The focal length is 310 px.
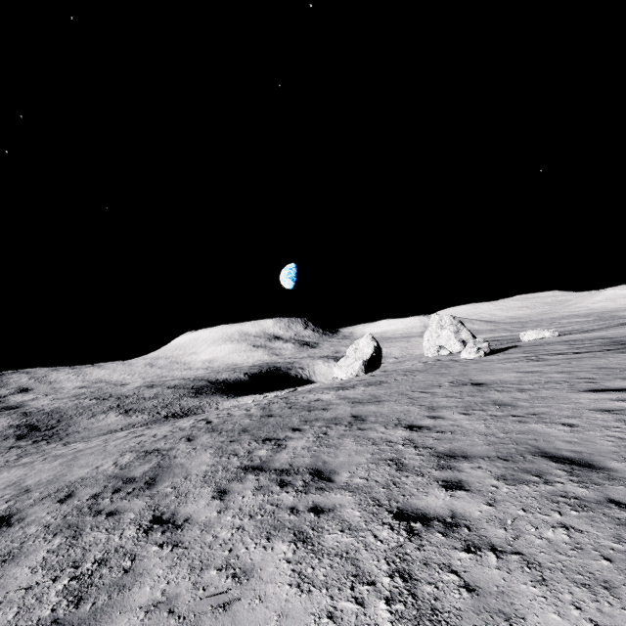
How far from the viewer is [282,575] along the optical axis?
3508 mm

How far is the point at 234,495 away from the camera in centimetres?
579

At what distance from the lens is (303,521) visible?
4477 mm

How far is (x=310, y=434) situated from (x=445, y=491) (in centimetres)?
488

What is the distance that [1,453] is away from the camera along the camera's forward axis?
162 ft

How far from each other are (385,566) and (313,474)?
286 cm

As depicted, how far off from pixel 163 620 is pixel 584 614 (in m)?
3.80

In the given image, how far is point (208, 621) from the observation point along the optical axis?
3074mm

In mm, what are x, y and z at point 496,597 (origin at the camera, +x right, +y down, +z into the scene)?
(1610, 2495, 2748)

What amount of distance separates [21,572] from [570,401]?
11.3 metres

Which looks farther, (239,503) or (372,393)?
(372,393)

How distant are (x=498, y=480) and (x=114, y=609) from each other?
202 inches

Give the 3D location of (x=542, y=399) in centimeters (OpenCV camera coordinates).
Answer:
(629, 237, 858)

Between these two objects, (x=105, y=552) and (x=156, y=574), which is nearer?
(x=156, y=574)

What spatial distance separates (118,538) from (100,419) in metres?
88.5

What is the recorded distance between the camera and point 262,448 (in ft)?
27.7

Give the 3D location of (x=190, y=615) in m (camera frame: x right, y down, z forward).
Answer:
(-1.25, 3.08, 3.18)

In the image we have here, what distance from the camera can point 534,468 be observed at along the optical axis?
15.9 feet

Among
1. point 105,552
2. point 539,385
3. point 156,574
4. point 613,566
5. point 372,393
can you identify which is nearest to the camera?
point 613,566

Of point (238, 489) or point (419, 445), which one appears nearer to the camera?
point (238, 489)

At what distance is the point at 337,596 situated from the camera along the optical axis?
3.08 meters

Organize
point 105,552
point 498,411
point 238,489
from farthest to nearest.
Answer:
point 498,411 → point 238,489 → point 105,552

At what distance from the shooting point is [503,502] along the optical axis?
4.06m
